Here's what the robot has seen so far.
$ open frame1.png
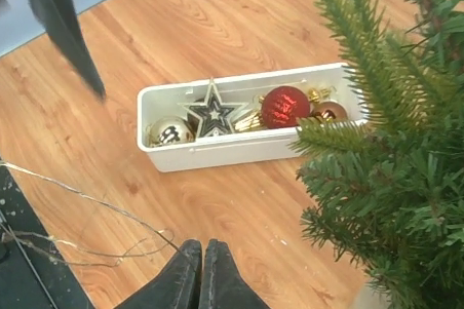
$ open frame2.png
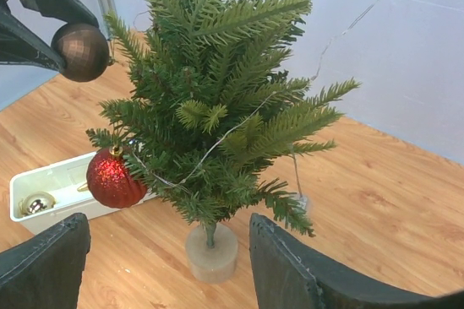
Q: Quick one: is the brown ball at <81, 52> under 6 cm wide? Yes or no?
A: yes
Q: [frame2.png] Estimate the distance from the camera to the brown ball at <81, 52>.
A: That's 28.2 cm.
